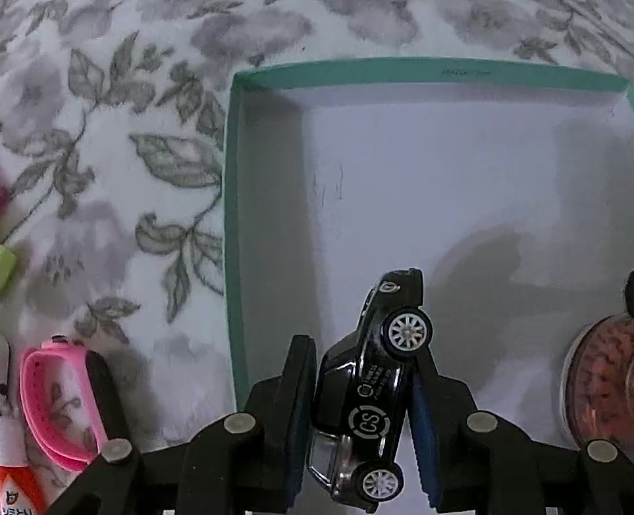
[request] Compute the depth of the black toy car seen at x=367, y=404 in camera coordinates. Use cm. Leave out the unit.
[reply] 10
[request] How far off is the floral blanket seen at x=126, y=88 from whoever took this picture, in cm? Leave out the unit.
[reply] 21
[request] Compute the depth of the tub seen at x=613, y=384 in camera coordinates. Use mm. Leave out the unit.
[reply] 123
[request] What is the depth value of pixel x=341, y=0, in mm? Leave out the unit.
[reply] 224
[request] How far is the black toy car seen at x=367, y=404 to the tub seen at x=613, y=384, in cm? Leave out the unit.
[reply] 11
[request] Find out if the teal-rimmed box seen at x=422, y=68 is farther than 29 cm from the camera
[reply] No.
